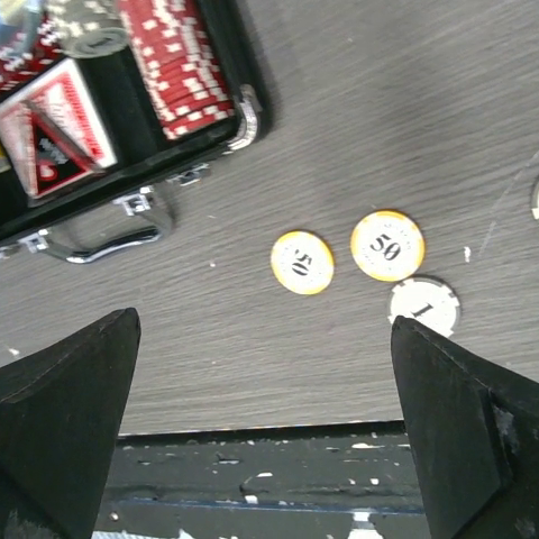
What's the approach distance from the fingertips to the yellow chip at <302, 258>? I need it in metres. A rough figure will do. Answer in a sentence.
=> Projected onto the approach axis, the distance from the fingertips to the yellow chip at <302, 258> comes to 0.11 m.
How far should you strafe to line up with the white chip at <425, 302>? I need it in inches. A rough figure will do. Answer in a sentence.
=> Seen from the wrist camera, the white chip at <425, 302> is offset from the fingertips by 3 in right.
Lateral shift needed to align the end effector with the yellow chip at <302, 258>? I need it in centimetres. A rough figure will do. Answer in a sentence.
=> To be in line with the yellow chip at <302, 258>, the fingertips should slide 2 cm right.
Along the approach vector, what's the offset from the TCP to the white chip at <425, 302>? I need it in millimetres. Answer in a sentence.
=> For the fingertips to be even with the white chip at <425, 302>, the arm must advance 74 mm.
